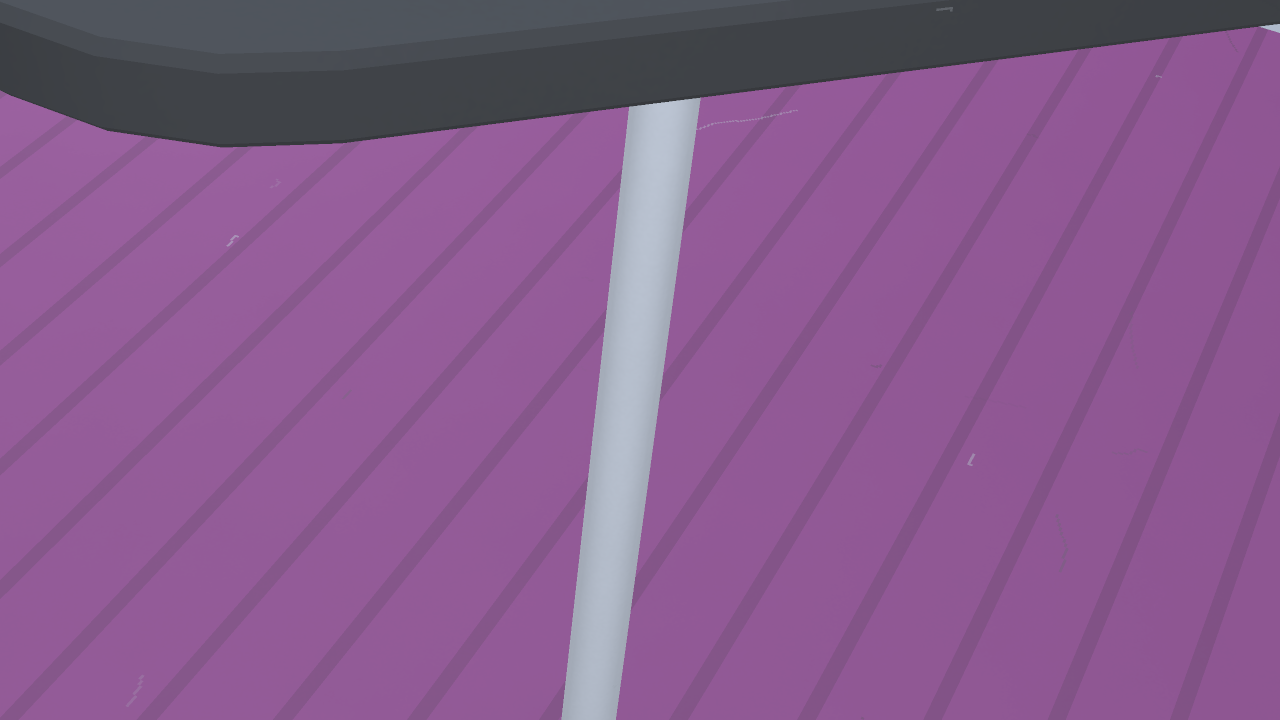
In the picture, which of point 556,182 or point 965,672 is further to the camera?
point 556,182

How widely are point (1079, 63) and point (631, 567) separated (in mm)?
441

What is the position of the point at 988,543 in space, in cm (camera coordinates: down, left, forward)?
(4.8, -9.0, 54.1)

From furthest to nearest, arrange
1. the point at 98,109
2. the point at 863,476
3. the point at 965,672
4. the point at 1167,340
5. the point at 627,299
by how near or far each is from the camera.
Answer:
the point at 1167,340 > the point at 863,476 > the point at 965,672 > the point at 627,299 > the point at 98,109

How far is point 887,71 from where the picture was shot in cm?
16.7

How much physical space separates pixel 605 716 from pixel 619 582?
0.111ft

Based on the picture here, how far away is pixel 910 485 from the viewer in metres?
0.555

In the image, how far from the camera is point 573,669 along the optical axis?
0.355 metres

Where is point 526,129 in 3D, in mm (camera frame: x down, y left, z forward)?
(-73, 36, 665)

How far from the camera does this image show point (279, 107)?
15.0 cm

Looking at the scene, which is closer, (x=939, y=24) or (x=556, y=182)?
(x=939, y=24)

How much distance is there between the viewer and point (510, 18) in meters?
0.154

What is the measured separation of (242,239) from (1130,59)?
0.322m

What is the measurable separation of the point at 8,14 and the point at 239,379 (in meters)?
0.418

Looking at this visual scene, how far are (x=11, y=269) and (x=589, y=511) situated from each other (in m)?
0.311

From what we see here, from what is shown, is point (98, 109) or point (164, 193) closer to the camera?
point (98, 109)

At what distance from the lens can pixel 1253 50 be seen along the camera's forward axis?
0.747 m

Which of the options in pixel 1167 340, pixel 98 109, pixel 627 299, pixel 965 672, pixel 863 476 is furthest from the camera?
pixel 1167 340

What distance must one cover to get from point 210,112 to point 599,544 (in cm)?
19.1

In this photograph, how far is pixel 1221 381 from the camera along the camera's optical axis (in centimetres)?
60.2

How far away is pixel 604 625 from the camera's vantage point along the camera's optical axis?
34.5 cm

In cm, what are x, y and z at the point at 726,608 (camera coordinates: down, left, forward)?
(6.1, -2.1, 51.5)

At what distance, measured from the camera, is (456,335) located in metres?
0.584
